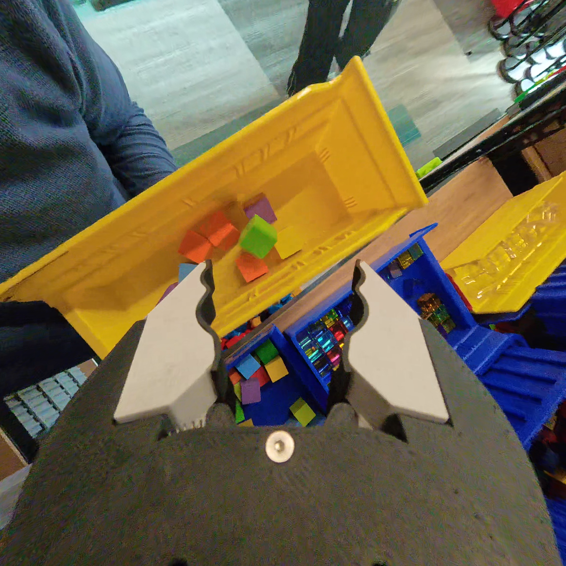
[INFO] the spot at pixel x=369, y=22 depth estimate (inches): 37.4
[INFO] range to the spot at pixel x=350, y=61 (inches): 5.9
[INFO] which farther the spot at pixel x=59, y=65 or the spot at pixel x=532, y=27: spot at pixel x=532, y=27
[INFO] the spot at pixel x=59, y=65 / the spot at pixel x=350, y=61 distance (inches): 8.3
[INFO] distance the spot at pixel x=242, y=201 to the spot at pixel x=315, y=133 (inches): 3.7
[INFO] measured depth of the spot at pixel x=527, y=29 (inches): 91.3
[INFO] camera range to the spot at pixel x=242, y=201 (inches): 9.8
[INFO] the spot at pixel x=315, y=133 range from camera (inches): 8.3
